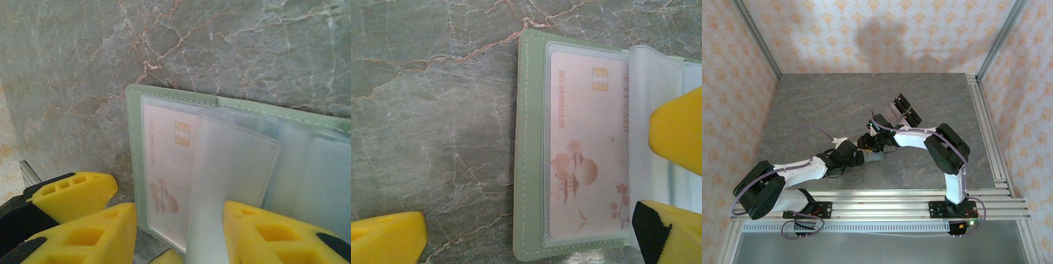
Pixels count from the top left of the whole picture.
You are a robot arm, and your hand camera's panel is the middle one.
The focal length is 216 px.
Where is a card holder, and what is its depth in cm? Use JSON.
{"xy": [529, 165], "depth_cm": 9.7}
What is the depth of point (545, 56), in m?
0.10
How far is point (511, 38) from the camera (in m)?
0.11
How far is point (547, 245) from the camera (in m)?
0.10
